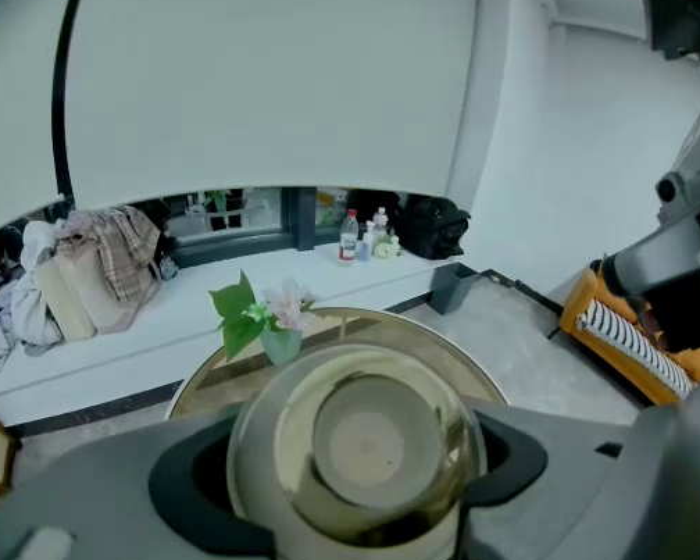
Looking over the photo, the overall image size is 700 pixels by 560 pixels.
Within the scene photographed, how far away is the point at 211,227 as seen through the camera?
0.885 m

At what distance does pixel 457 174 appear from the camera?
1168 mm

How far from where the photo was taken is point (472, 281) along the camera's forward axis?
1.232 meters

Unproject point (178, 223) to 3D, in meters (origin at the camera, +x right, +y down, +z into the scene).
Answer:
(-0.798, -0.277, 0.812)

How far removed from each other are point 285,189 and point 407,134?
0.642 metres

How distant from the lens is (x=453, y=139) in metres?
1.055

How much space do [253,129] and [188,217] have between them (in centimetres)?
53.0

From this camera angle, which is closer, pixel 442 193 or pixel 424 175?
pixel 424 175

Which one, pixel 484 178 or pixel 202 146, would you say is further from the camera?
pixel 484 178

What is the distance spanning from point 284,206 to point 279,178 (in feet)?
0.880

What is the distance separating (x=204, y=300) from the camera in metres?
0.608

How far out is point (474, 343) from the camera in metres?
1.079

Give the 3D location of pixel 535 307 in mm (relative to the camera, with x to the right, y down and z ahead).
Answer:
(1678, 226, 1501)

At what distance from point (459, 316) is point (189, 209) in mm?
1641

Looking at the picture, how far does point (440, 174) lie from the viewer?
113.5 centimetres

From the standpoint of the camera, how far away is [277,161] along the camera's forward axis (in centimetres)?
67.8

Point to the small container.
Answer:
[363,453]

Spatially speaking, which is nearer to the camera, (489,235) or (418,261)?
(418,261)
